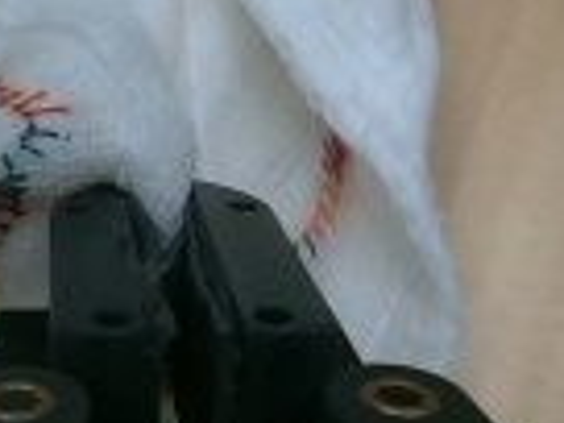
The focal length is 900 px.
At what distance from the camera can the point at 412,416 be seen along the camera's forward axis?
0.076 metres

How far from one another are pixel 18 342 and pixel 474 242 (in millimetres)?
70

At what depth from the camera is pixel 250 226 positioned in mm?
103

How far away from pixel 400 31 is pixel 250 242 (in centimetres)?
4.6

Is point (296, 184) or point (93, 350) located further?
point (296, 184)

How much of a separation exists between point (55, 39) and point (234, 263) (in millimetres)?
45

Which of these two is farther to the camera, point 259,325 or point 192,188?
point 192,188

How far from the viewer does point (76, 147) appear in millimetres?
106

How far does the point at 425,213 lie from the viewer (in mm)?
119

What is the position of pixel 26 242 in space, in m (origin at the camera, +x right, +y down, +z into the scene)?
(-0.032, 0.004, 0.108)

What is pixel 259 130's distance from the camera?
0.418ft

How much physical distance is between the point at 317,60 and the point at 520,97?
0.037 metres

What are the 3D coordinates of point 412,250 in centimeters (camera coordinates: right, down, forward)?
(1.6, 0.5, 12.0)

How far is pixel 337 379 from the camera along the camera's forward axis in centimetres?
8.0

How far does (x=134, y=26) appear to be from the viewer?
0.129 metres

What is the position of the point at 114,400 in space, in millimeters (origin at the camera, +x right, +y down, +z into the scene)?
(-15, 17, 80)

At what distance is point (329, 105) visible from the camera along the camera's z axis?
0.121 m

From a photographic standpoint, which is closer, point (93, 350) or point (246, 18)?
point (93, 350)

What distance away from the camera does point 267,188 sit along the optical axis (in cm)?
12.4
